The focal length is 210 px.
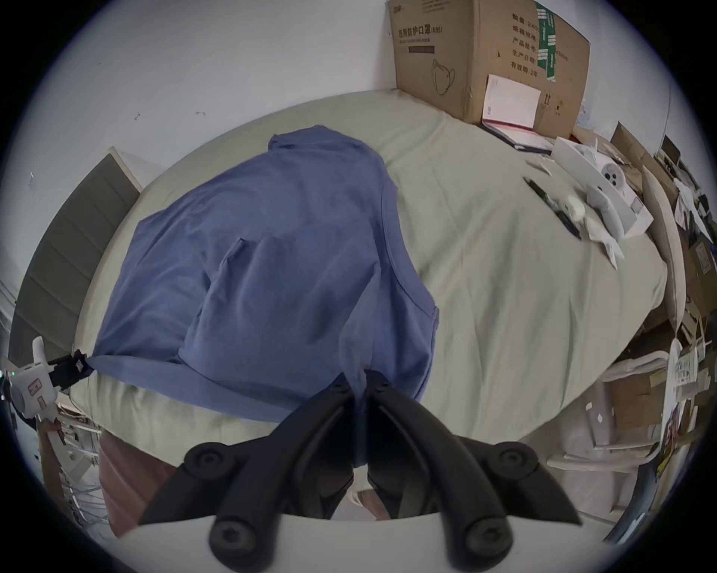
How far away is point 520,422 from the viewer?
116 mm

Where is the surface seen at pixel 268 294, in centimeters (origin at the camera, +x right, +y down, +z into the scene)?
(-8.3, 0.7, 18.3)

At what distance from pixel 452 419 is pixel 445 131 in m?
0.52

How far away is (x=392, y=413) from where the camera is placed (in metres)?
0.07

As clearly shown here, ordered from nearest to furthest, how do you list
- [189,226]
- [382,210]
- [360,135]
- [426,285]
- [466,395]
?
[466,395], [426,285], [382,210], [189,226], [360,135]

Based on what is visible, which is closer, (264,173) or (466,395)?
(466,395)

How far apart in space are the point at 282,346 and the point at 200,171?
25.29 inches

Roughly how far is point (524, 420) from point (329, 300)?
200 millimetres

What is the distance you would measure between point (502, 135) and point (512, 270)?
42.5 cm

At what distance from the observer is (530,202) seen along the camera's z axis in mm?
234

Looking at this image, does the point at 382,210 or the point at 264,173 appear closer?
the point at 382,210

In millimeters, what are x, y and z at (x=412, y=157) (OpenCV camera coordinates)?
(90, -215, 304)

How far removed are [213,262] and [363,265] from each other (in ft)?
0.61

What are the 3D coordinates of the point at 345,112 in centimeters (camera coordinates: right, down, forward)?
(-3.9, -52.6, 49.5)

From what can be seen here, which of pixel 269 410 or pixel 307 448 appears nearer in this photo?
pixel 307 448

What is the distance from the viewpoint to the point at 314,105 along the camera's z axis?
24.63 inches

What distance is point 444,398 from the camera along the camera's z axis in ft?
0.46

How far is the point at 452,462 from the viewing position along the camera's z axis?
0.138ft

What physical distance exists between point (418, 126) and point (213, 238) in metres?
0.47

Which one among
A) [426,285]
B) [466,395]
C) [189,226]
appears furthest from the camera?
[189,226]

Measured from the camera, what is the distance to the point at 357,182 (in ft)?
0.84

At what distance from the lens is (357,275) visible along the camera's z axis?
0.19 meters

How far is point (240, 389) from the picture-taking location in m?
0.14
